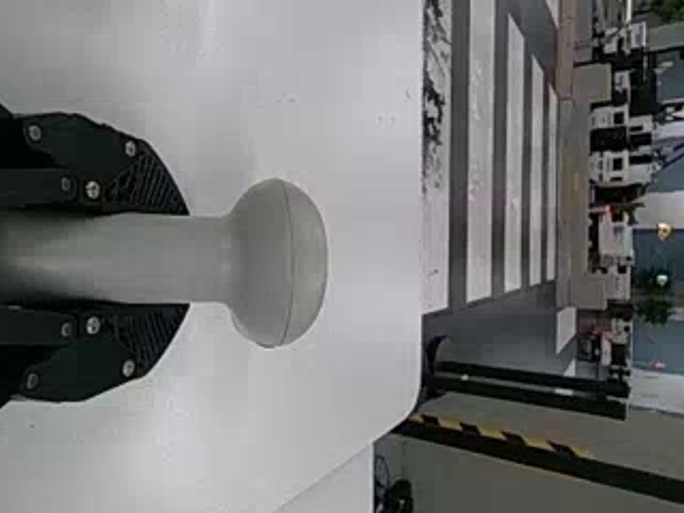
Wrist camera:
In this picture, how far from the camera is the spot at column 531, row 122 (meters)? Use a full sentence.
The camera sees the spot at column 531, row 122 at a depth of 4.497 m.

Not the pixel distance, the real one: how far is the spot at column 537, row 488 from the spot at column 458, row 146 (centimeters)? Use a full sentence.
From the spot at column 537, row 488 to the spot at column 458, row 146 it is 183.8 cm.

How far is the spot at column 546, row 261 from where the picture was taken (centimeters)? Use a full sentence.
The camera is separated from the spot at column 546, row 261 by 522.6 cm.

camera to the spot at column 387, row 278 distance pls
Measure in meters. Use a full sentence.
The spot at column 387, row 278 sits 0.429 m from the camera.

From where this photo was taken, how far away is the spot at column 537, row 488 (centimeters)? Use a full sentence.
The spot at column 537, row 488 is at a depth of 187.1 cm.

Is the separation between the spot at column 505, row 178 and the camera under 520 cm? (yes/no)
yes

